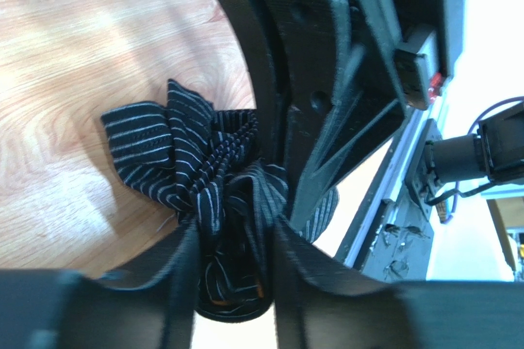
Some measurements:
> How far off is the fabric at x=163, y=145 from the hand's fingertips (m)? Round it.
0.05 m
